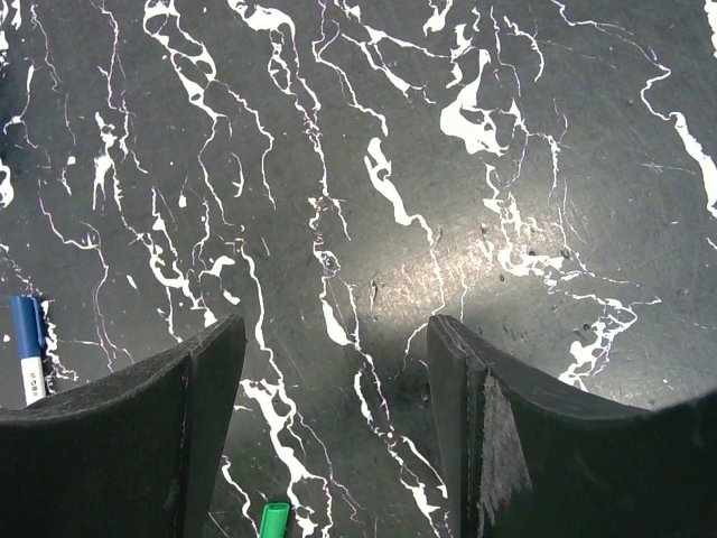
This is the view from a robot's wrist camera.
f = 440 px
If the arm was aimed at the blue cap at (26, 308) but stopped at the green cap at (275, 518), on which side of its target did it miss, left or right?
=> right
If the blue cap at (26, 308) tows the green cap at (275, 518) behind it, which way is the pair heading in the image, right or left?
=> left
